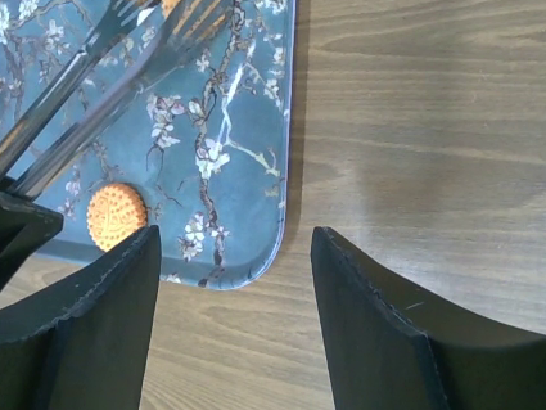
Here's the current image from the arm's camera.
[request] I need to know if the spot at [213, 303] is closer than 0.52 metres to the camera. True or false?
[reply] True.
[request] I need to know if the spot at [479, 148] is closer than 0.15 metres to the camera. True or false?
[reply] False.
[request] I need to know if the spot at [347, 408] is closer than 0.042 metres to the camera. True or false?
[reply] False.
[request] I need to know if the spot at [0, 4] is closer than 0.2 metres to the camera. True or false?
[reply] False.
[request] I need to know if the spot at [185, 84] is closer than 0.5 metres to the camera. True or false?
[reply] True.
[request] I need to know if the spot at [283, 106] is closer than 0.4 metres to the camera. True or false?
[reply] True.
